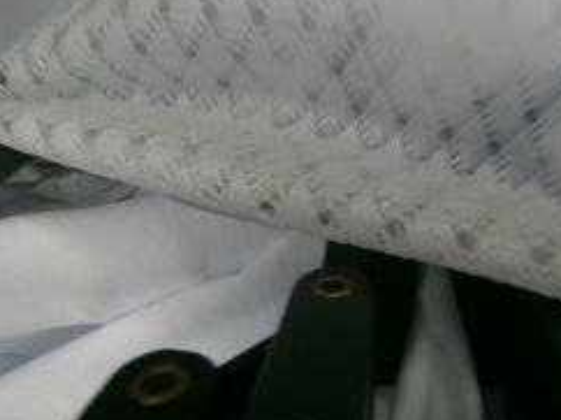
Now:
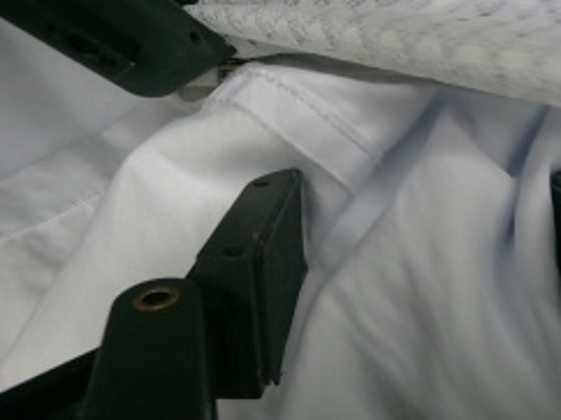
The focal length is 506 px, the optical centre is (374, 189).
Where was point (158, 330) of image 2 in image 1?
on the gripper
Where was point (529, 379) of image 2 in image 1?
out of view
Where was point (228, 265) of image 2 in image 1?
on the gripper
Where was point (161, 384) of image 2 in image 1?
on the gripper
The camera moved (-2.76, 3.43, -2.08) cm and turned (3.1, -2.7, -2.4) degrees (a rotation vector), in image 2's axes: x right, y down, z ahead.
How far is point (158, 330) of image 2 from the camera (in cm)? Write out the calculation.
In image 1: it moves with the camera, so can't triangulate
Depth by eye ~ 6.1 cm
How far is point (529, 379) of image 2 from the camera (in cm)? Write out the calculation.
In image 1: out of view, so can't triangulate
Depth by eye ~ 9.0 cm
